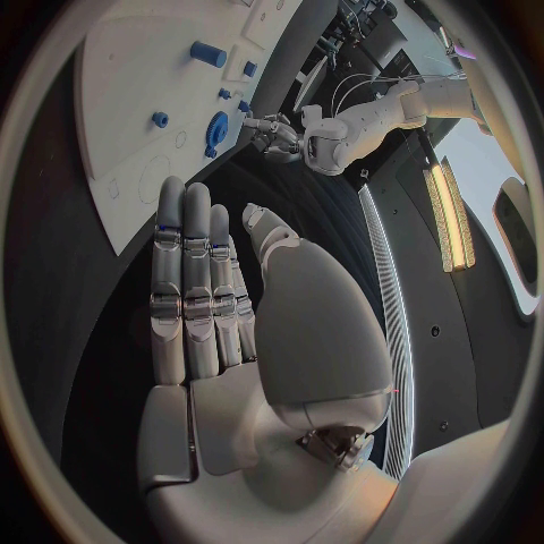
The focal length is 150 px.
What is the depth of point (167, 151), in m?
0.160
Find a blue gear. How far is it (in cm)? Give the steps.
Location: (218, 127)
Edge pixels: (207, 155), (224, 114)
Apparent size = √((224 - 207)² + (155 - 114)²) = 44 px
Physical size ≈ 7.3 cm
Distance = focal length · physical size / apparent size = 150 · 7.3 / 44 = 24.9 cm
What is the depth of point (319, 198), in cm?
136.4
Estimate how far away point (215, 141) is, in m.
0.252
